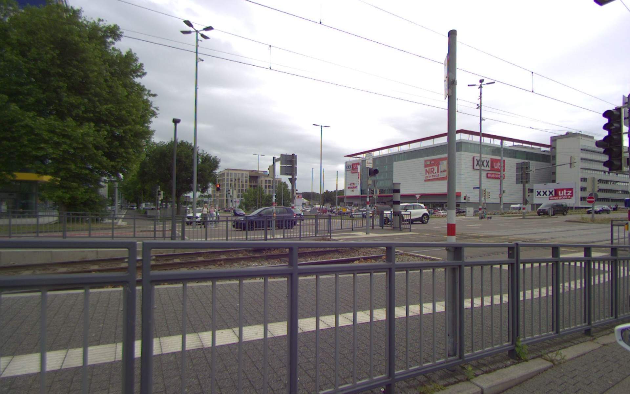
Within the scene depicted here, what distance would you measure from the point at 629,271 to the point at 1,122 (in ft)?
111

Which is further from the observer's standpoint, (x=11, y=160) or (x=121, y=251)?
(x=11, y=160)

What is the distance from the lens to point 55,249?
340 inches

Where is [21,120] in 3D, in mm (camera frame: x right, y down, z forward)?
(-20046, -5100, 21860)

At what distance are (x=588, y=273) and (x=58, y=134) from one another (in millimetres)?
31851

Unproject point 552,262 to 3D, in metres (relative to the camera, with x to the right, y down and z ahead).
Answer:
(5.52, 1.43, 7.59)

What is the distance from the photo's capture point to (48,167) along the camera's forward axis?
74.7 ft

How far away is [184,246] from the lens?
10287mm

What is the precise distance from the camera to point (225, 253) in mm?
9742

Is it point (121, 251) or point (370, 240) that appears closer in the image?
point (121, 251)

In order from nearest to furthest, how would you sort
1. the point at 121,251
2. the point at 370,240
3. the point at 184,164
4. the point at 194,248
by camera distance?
the point at 121,251 → the point at 194,248 → the point at 370,240 → the point at 184,164

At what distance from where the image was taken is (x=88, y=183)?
2658 centimetres

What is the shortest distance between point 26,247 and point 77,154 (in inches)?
782

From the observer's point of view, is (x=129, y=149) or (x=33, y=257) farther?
(x=129, y=149)

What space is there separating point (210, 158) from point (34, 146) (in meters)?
24.8

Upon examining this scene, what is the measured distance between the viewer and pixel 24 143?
23074 mm

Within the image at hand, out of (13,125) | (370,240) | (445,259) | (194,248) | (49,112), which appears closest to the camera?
(445,259)

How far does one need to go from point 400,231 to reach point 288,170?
1687 cm

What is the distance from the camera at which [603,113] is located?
7283mm

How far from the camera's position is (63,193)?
23856 millimetres

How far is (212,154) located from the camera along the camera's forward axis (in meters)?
47.6

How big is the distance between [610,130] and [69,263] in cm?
1310

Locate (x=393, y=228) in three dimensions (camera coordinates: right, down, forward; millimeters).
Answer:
(4067, 1459, 17226)
